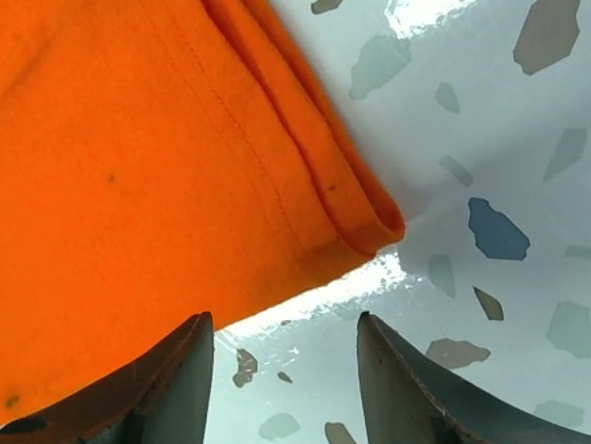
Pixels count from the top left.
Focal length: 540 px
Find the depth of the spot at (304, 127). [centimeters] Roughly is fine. 16 centimeters
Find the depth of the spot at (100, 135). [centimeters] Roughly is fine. 19 centimeters
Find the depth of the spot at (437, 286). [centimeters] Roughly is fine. 16 centimeters
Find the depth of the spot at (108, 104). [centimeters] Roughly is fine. 18 centimeters
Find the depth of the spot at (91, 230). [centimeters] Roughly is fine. 21 centimeters
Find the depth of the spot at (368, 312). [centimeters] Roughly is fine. 16 centimeters
